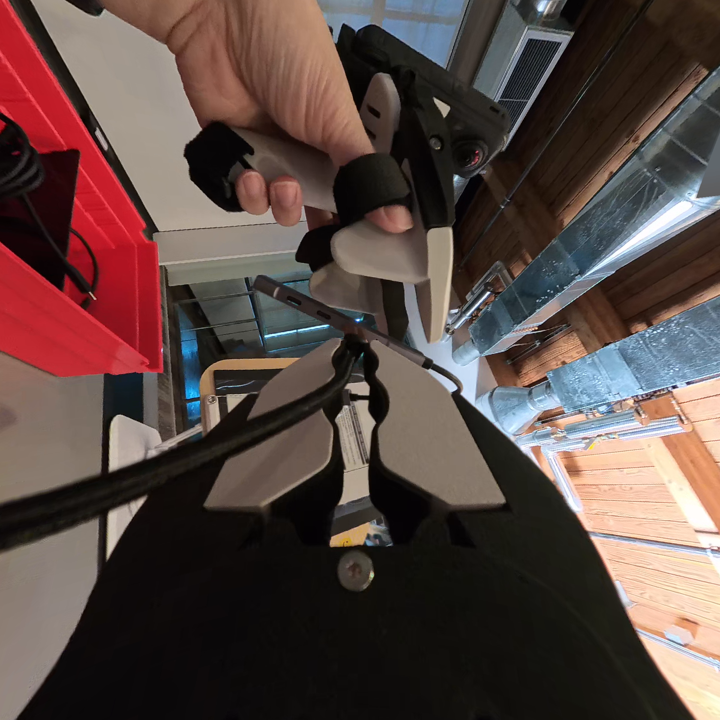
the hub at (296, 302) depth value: 16 cm
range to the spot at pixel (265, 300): 489 cm
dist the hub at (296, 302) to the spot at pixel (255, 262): 374 cm
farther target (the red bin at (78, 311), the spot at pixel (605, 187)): the spot at pixel (605, 187)
